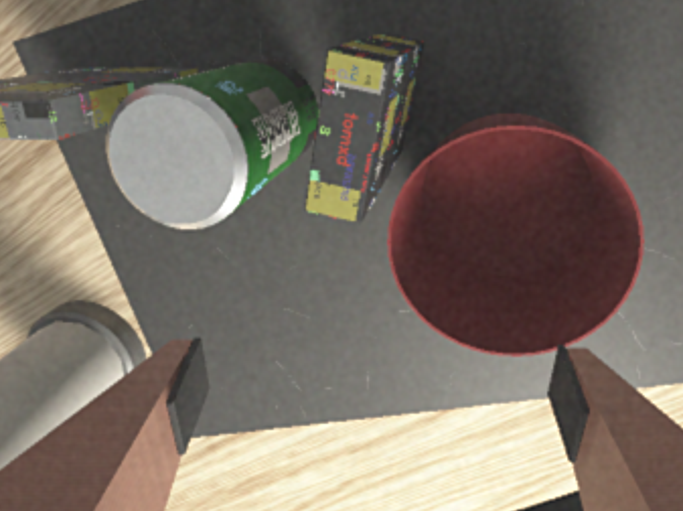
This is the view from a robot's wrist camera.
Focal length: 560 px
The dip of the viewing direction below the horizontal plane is 62 deg.
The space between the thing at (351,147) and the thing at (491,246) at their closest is 0.009 meters.
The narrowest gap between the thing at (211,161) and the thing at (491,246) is 0.063 meters.
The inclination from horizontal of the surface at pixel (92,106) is 90 deg.
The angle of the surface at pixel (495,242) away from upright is 90 deg.
